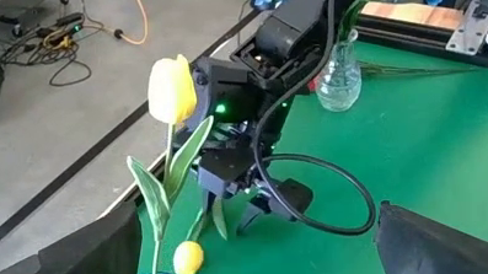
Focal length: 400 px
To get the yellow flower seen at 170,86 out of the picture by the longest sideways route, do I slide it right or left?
Right.
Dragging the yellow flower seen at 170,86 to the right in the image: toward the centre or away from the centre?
Toward the centre.
